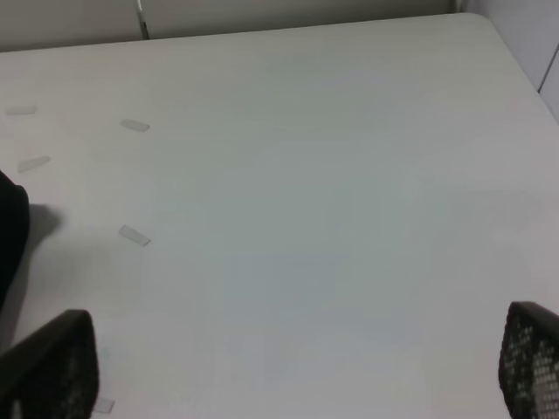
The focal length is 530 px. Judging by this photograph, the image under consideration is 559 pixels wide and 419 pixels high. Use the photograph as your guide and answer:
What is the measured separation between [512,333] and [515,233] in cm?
38.1

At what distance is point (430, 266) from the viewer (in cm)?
44.0

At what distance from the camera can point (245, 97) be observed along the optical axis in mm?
594

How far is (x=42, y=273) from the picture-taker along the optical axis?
0.45 meters

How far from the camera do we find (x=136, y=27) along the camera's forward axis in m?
0.69

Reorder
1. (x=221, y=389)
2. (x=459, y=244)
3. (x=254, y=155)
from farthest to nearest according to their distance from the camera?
1. (x=254, y=155)
2. (x=459, y=244)
3. (x=221, y=389)

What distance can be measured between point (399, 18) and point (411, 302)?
17.35 inches

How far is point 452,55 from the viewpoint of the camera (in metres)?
0.64

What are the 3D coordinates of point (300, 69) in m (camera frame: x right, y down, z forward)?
(0.023, -0.165, 0.627)

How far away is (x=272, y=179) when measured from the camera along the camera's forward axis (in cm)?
51.0

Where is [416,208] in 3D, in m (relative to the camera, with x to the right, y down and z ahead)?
(0.122, -0.002, 0.482)

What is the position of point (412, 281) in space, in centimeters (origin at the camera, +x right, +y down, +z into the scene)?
(10.6, 5.8, 43.1)

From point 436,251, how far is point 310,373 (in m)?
0.15

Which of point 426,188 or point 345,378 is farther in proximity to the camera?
point 426,188

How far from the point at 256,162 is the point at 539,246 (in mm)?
264

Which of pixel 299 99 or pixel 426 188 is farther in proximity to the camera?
pixel 299 99

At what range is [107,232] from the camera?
18.58 inches

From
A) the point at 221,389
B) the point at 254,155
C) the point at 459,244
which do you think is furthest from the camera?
the point at 254,155

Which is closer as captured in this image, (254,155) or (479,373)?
(479,373)

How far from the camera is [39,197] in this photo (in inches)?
19.70

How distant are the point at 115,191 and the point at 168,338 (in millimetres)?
167

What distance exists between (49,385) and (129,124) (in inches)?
19.86

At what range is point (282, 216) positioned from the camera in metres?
0.48
